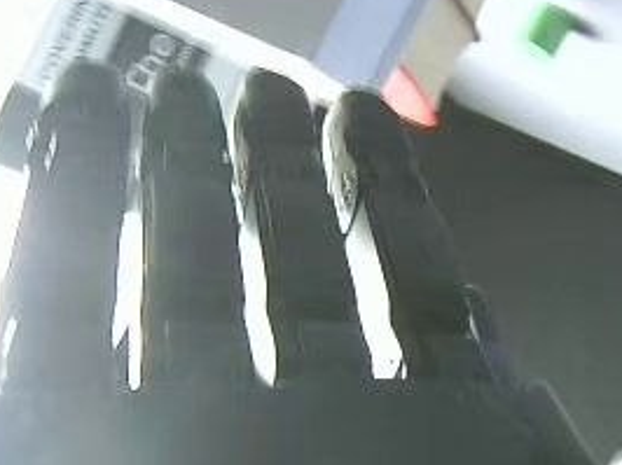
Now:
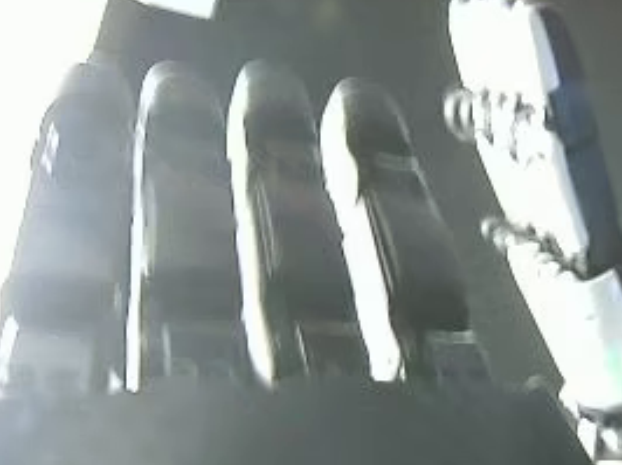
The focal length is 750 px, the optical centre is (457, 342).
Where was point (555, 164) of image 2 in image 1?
hidden
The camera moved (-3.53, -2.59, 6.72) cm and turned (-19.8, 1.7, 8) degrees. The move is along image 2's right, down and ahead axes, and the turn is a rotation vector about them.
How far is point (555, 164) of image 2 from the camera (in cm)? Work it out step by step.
In image 1: hidden, so can't triangulate
Depth by eye ≈ 29.7 cm
